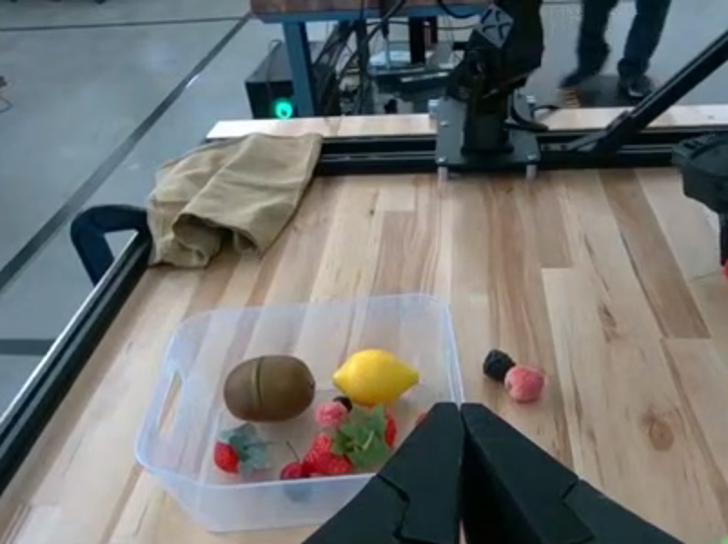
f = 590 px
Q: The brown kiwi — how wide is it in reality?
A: 6.6 centimetres.
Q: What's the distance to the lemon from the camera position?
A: 42.8 centimetres.
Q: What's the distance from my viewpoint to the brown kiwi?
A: 42.7 centimetres.
